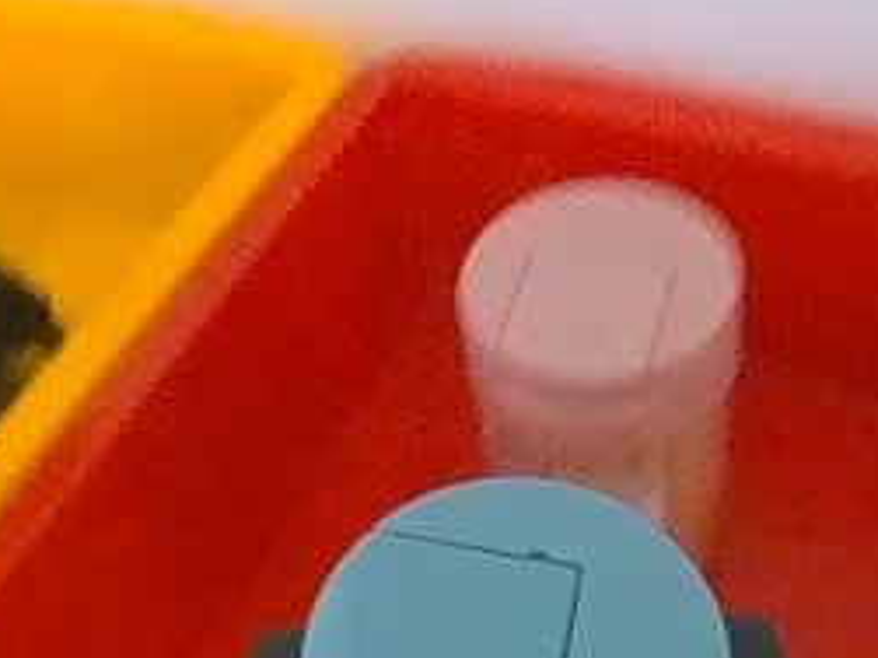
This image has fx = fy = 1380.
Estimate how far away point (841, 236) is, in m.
0.291
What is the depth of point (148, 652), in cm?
27.6
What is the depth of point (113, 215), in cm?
38.8
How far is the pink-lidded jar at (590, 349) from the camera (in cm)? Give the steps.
Actual span ≈ 5.0 cm
Edge pixels: (459, 327), (735, 375)
Span in the image = √((735 − 459)² + (375 − 327)²) = 280 px
Depth = focal length × actual span ÷ span in the image = 1380 × 5.0 ÷ 280 = 24.6 cm
